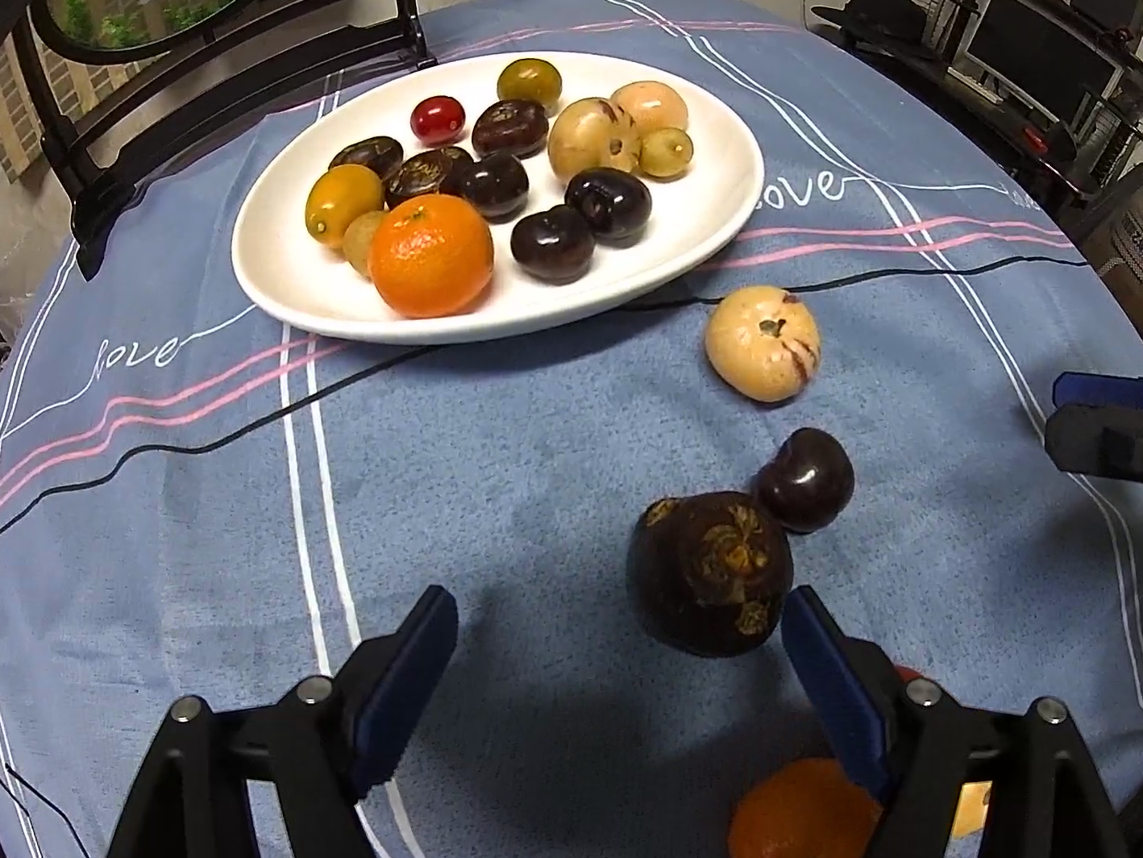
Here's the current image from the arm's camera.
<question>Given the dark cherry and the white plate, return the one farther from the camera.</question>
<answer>white plate</answer>
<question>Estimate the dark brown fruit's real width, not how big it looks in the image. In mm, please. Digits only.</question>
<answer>46</answer>
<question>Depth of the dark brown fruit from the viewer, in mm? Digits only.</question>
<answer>121</answer>
